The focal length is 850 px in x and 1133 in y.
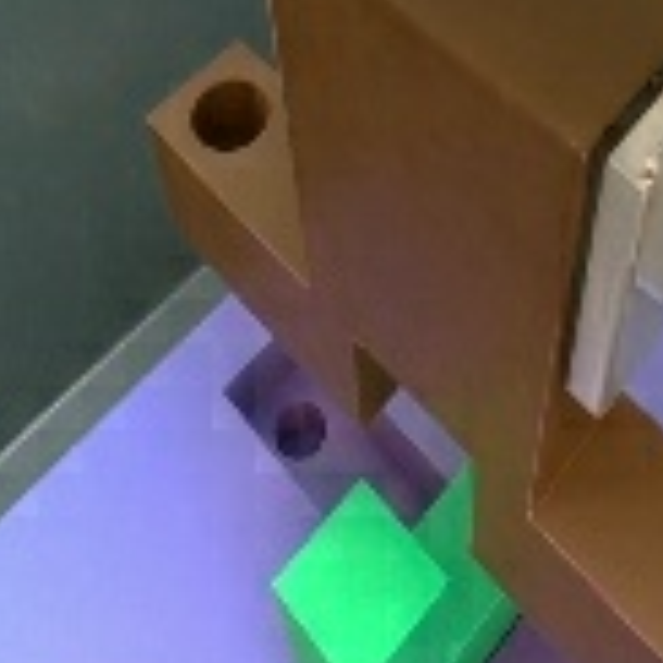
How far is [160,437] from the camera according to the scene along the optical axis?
0.939 feet

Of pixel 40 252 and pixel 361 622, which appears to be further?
pixel 40 252

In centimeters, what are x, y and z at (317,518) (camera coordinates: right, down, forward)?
(-0.4, 4.4, 26.7)

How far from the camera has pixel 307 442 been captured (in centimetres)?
31.8

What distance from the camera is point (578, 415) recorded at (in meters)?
0.150

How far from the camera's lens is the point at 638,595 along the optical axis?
0.148 meters

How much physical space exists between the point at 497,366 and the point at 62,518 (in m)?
0.181

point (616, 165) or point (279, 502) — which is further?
point (279, 502)

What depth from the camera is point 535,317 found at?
0.124 meters

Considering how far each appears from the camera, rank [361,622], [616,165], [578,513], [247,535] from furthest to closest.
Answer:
1. [247,535]
2. [361,622]
3. [578,513]
4. [616,165]

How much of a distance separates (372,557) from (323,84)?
0.093 meters

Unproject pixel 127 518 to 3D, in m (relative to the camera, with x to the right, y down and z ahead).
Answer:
(-0.064, 0.045, 0.274)

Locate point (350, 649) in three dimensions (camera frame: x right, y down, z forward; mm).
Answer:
(4, 54, 190)

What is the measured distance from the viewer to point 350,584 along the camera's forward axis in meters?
0.197

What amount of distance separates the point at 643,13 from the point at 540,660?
0.185 meters

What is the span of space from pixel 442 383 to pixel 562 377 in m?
0.030

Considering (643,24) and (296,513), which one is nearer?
(643,24)

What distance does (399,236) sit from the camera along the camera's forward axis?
144 mm

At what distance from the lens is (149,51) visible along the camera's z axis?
346mm

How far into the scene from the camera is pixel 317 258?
0.175 m

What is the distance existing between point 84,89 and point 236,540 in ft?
0.492

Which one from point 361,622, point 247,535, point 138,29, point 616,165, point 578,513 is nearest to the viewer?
point 616,165
